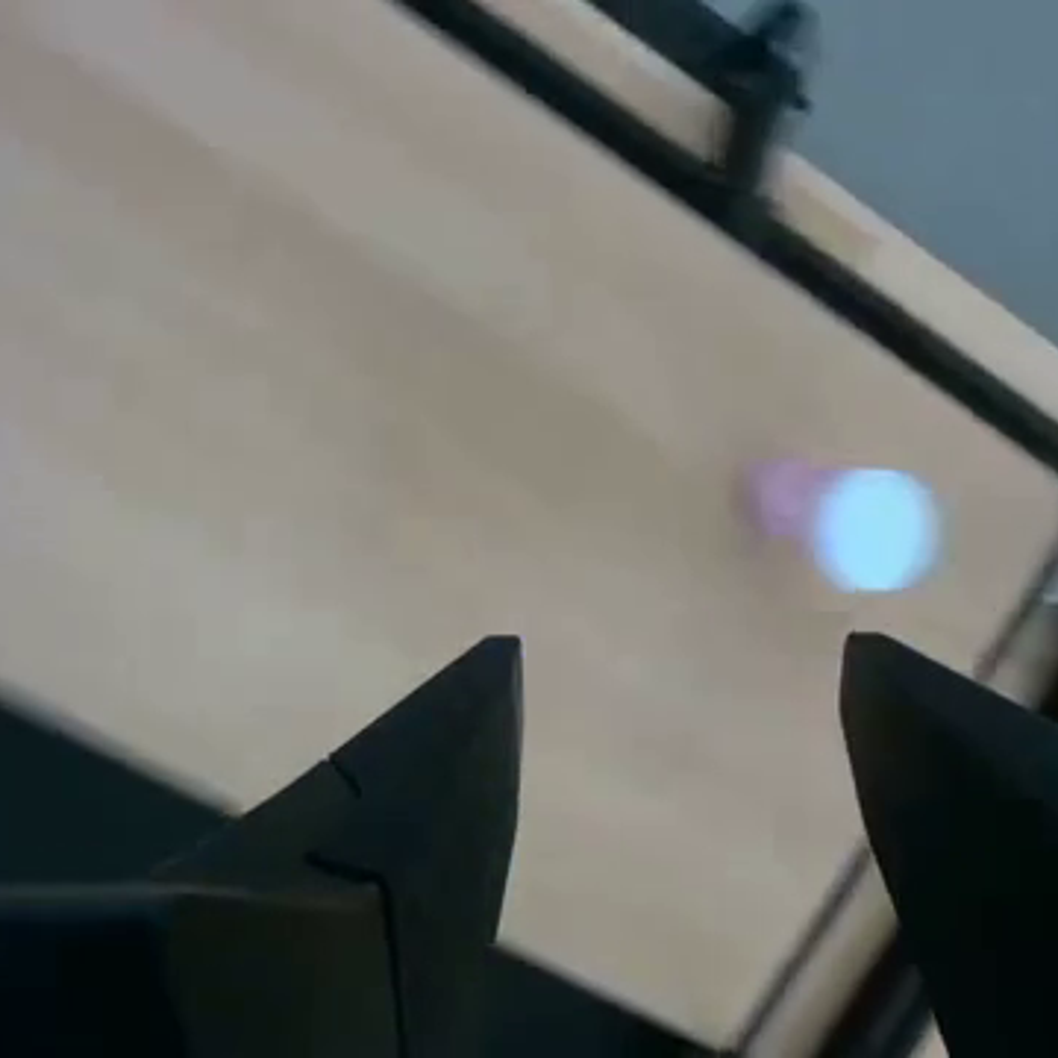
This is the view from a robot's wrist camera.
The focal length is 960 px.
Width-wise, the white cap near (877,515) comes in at 2.8 cm.
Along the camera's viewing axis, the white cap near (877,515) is 20.5 cm out.
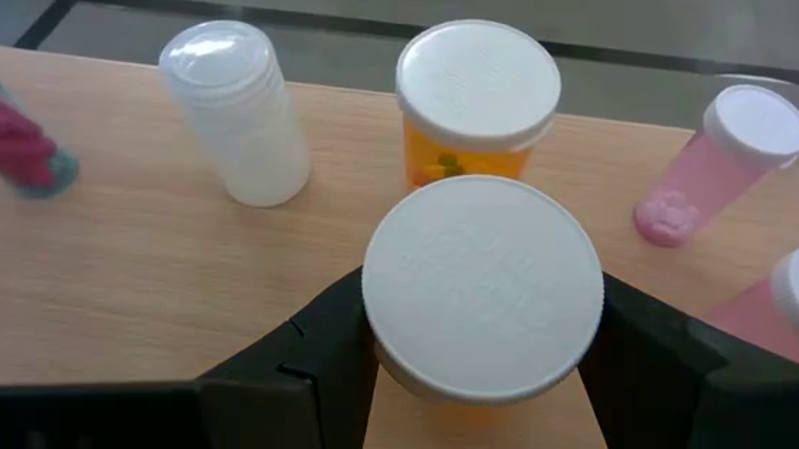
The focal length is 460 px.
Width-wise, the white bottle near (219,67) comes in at 2.9 cm.
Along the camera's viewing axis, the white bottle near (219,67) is 12.8 cm out.
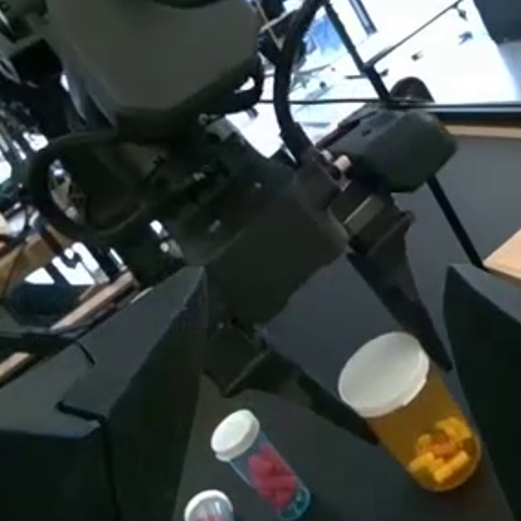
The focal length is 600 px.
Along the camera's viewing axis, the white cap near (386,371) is 27.1 cm out.
